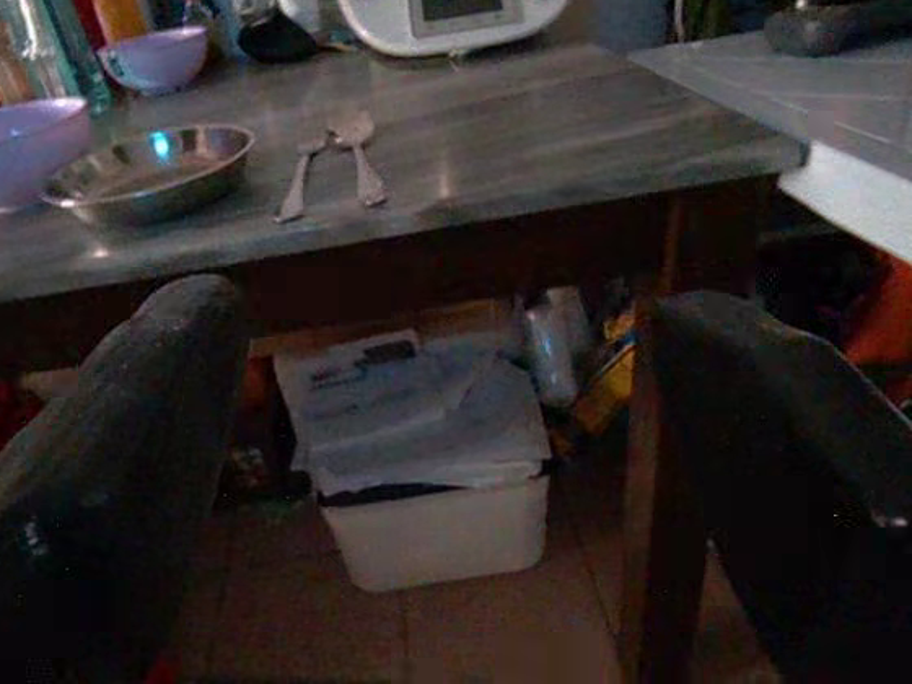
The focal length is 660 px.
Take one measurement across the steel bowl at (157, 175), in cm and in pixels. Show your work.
Actual span ≈ 13.5 cm
Edges: (52, 204), (248, 151)
Span in pixels = √((248 − 52)² + (204 − 151)²) = 203 px
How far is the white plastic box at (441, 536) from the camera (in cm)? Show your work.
Actual span ≈ 29.2 cm
Edges: (340, 551), (545, 521)
Span in pixels = √((545 − 340)² + (551 − 521)²) = 207 px
Depth = focal length × actual span ÷ span in pixels = 660 × 29.2 ÷ 207 = 93.1 cm
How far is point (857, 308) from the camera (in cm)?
85.3
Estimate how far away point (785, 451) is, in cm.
6.9
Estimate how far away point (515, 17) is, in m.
0.722
